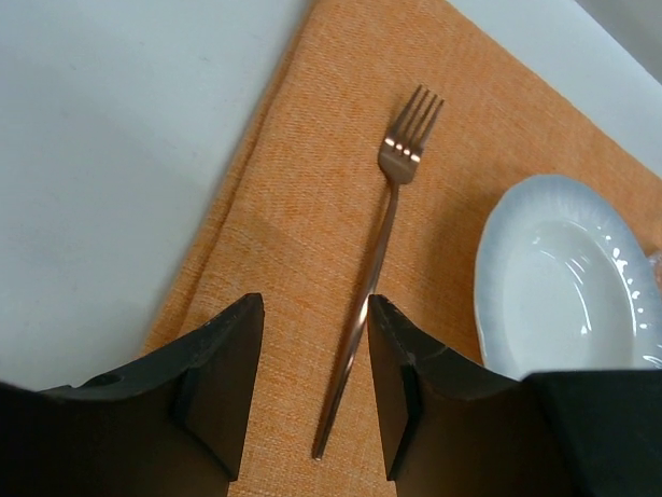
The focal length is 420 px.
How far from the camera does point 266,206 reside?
200 millimetres

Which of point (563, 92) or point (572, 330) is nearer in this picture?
point (572, 330)

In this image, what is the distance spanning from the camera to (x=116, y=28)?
0.668 feet

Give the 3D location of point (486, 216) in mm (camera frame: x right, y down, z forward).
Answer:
(104, -22, 280)

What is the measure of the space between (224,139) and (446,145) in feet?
0.47

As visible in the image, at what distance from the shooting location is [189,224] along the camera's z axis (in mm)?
197

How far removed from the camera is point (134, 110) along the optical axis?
0.20 meters

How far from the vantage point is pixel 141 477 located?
61 mm

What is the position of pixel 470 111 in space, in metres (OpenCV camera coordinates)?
(0.097, -0.094, 0.290)

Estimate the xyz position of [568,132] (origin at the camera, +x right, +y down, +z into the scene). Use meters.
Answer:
(0.192, -0.094, 0.336)

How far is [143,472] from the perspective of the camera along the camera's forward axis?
0.201ft

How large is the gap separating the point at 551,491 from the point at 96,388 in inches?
2.67

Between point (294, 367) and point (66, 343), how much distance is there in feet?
0.31

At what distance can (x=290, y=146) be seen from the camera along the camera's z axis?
0.21 metres

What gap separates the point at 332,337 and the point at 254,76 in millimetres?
146

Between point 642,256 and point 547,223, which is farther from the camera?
point 642,256

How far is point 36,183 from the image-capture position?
0.570 ft

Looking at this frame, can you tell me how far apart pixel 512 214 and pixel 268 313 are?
153 mm

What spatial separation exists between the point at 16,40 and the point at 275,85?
0.11 m

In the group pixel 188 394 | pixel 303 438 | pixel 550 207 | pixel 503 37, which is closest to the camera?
pixel 188 394

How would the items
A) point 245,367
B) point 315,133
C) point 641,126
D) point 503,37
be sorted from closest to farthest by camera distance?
point 245,367 → point 315,133 → point 503,37 → point 641,126

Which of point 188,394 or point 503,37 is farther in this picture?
point 503,37

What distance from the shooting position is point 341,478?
194mm
